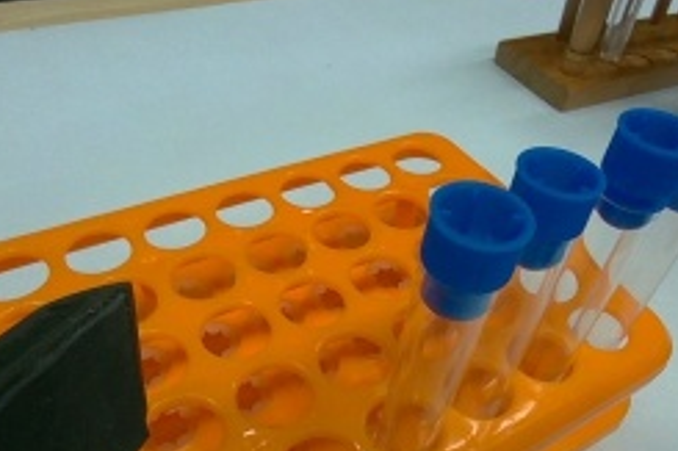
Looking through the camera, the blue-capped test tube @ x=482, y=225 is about 9.6 cm away.
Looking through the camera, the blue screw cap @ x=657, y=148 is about 11.5 cm away.
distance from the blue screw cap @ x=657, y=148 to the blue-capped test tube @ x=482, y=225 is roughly 4.5 cm
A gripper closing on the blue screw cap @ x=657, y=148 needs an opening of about 1.4 cm.
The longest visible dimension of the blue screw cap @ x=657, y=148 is 2.2 cm.
